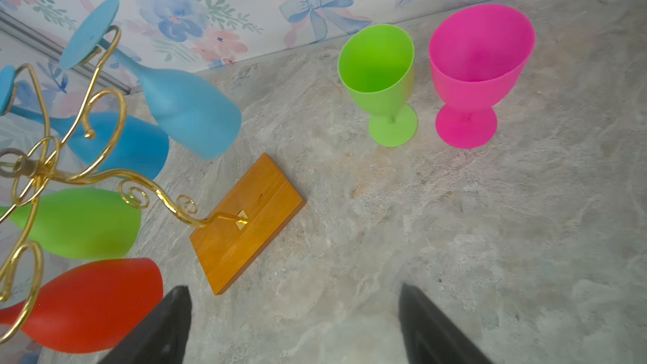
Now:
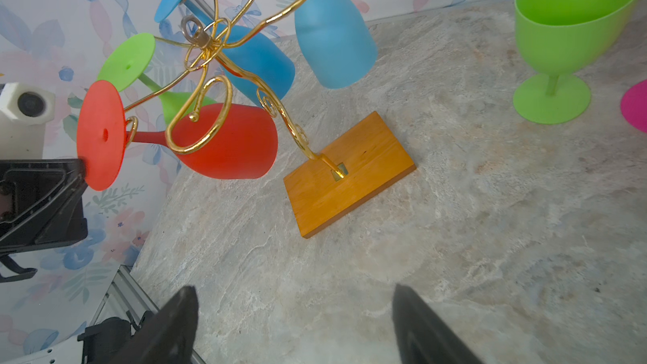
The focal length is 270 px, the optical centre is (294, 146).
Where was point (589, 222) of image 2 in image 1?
[428, 225]
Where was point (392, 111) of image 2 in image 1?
[281, 149]
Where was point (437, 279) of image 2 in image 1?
[335, 303]
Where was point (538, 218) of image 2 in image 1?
[397, 229]
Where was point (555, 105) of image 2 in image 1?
[396, 130]
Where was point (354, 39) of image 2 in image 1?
[212, 116]
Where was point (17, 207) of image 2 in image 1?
moved
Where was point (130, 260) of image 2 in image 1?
out of view
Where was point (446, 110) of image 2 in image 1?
[323, 143]
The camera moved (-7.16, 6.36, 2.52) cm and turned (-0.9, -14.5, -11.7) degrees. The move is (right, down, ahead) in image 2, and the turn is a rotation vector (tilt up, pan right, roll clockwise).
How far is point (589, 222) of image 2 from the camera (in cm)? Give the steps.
Match in image 1: (428, 225)
Lens distortion: small
Corrected for the turn = (428, 225) rotated by (0.9, 14.5, 11.7) degrees = (503, 271)
Disparity in x = 503 - 589 = -86 px
Pixels from centre = 503 - 294 = 209 px
Depth = (focal length * move right - pixels from centre * move ahead) / disparity = (270 * (-7.16) - 209 * 2.52) / (-86) = (-1933.2 - 526.68) / (-86) = -2459.88 / (-86) = 28.6 cm
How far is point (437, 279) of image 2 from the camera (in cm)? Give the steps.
Match in image 1: (335, 303)
Lens distortion: small, but non-square pixels can throw off triangulation
Depth by eye ~ 34.2 cm
